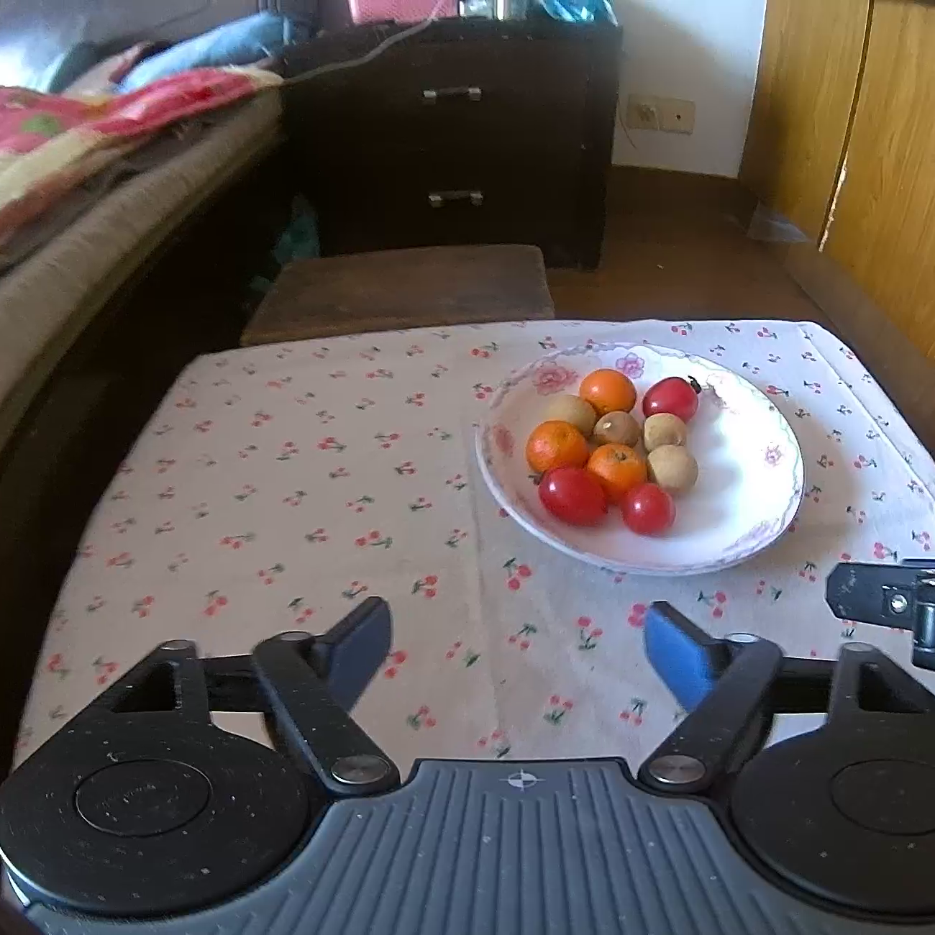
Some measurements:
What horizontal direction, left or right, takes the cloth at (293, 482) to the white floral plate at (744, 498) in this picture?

right

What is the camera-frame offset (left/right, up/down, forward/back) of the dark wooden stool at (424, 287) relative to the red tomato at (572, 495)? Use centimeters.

left by 11.5 cm, up by 18.8 cm and forward by 19.8 cm

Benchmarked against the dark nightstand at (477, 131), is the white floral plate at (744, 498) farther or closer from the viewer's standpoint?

closer

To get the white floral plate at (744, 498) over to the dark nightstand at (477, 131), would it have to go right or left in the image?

left

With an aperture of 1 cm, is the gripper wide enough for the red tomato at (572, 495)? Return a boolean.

false

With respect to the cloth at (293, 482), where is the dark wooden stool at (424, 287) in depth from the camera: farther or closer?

farther

